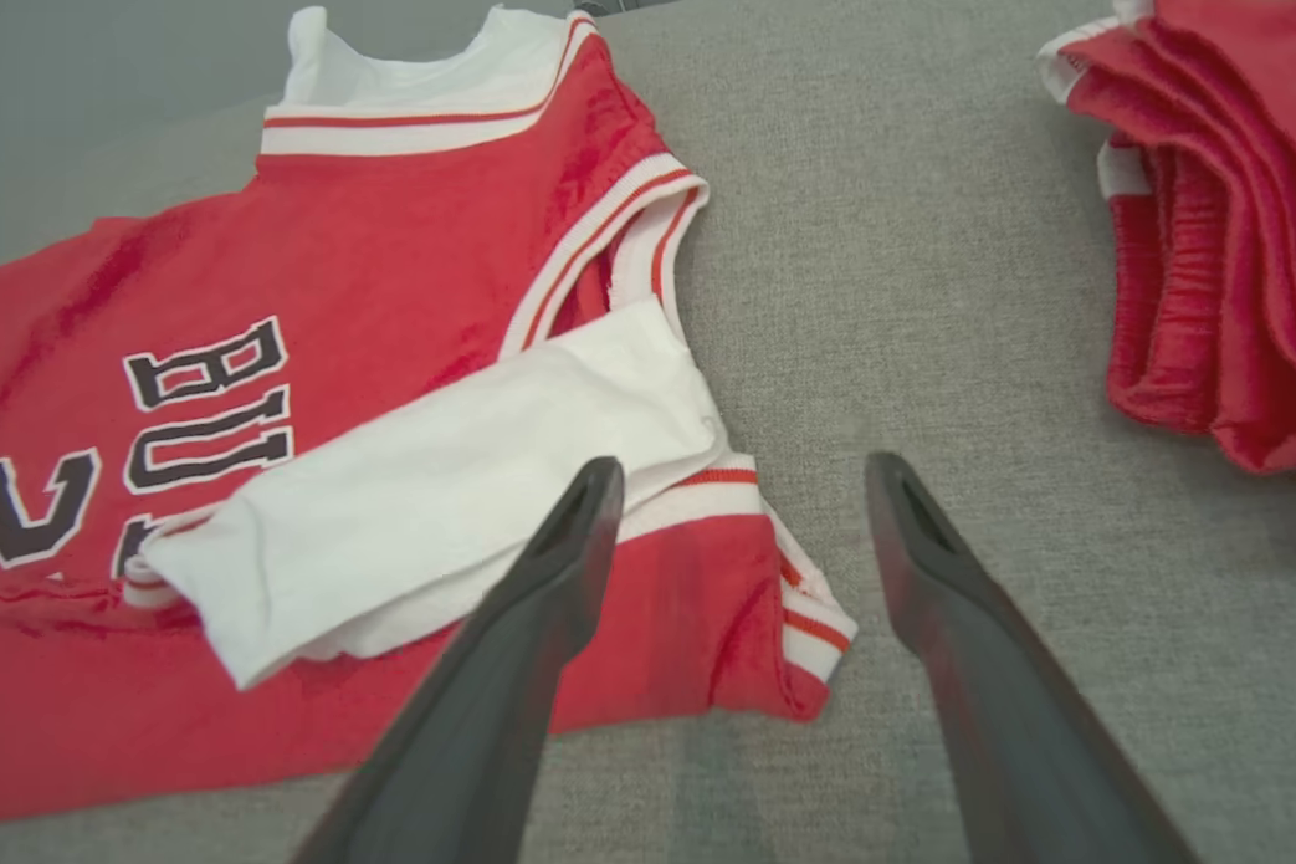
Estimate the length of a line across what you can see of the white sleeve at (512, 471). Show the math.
True size ≈ 12.4 cm
Opposite edges: (203, 622), (703, 379)
Apparent size = sqrt((703 - 203)^2 + (622 - 379)^2) = 556 px
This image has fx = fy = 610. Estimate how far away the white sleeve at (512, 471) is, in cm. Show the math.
Distance from the camera = focal length * true size / apparent size = 610 * 12.4 / 556 = 13.6 cm
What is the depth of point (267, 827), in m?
0.14
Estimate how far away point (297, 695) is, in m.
0.15
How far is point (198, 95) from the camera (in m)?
0.61
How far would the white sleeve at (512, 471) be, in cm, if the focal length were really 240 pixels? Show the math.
Distance from the camera = focal length * true size / apparent size = 240 * 12.4 / 556 = 5.4 cm
